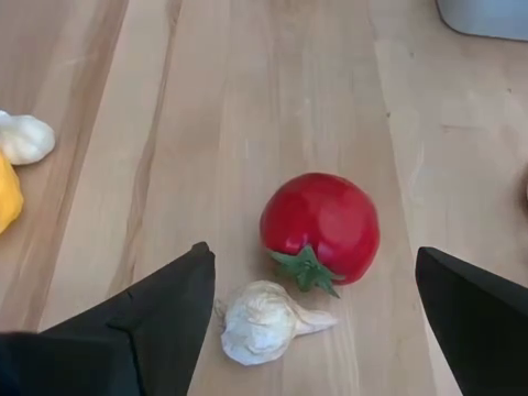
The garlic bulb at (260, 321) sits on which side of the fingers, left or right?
For the garlic bulb at (260, 321), it's left.

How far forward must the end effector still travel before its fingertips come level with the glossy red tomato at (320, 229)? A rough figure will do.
7 cm or so.

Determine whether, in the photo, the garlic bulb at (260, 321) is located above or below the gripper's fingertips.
In the photo, the garlic bulb at (260, 321) is below the gripper's fingertips.

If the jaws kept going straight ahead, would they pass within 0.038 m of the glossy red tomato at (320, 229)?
Yes

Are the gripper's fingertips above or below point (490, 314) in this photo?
The gripper's fingertips appear above point (490, 314) in the photo.

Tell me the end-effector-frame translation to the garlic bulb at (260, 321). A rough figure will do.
Shift 2 cm to the left, 6 cm down and 5 cm forward.

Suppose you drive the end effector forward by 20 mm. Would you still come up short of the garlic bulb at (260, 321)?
Yes

